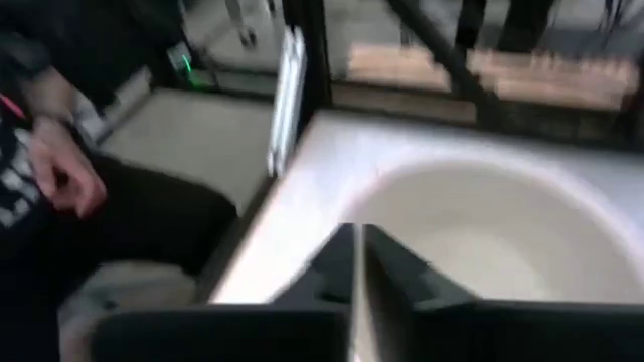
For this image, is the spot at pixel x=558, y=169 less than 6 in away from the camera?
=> No
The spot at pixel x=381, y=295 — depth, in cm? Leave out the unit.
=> 7.4
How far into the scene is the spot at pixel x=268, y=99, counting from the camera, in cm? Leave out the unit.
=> 42.3
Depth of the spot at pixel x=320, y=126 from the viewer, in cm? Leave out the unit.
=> 41.4
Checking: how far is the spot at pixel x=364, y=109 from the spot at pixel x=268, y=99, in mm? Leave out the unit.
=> 125
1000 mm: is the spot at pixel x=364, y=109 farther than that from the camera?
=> No
